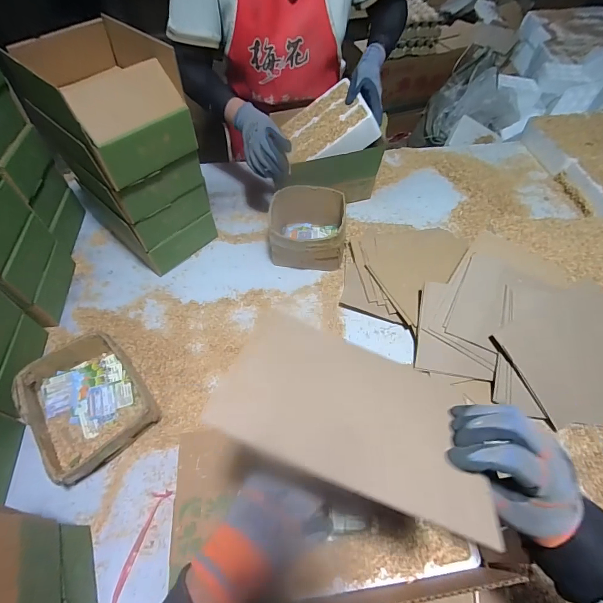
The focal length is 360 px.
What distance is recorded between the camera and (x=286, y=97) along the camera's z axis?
0.95 metres

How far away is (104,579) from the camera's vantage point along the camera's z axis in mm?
557

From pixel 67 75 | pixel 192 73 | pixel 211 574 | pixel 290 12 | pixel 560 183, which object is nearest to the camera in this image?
pixel 211 574

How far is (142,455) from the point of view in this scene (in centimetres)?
66.0

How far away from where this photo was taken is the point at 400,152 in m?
1.17

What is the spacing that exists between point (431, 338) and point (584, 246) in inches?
17.96

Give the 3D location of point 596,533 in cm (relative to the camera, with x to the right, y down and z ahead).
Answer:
(24.2, 19.1, 29.2)

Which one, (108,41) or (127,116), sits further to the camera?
(127,116)

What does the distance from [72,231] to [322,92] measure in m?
0.77

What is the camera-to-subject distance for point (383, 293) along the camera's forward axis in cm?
81.4

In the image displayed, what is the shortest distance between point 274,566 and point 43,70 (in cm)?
90.3

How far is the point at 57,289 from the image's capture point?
0.84 meters

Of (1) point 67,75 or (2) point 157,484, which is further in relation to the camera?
(1) point 67,75

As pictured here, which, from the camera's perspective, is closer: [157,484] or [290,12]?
[157,484]

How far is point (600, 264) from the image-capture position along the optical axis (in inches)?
31.42

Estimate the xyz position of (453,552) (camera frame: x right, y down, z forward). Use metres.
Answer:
(0.188, 0.309, 0.438)

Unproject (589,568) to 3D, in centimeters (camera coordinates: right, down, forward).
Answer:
(23.4, 21.7, 28.9)

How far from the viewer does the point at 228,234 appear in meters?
0.97

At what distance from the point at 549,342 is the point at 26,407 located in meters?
0.98

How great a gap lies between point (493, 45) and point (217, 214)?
85.67 inches

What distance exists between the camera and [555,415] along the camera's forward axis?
0.66m

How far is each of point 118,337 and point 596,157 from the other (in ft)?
4.53

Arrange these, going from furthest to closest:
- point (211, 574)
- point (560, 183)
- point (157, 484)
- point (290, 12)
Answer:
point (560, 183)
point (290, 12)
point (157, 484)
point (211, 574)
